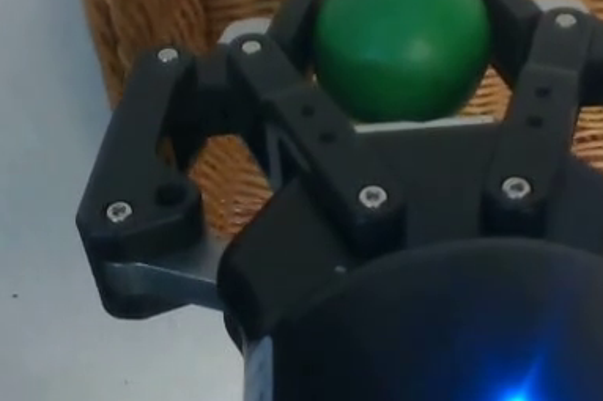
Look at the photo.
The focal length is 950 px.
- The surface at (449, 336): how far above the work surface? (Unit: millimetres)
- 268 mm
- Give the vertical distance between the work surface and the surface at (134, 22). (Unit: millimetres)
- 57 mm
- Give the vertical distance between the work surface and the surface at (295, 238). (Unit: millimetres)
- 240 mm
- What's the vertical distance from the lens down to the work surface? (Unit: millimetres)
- 337 mm
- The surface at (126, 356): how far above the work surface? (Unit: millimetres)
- 0 mm
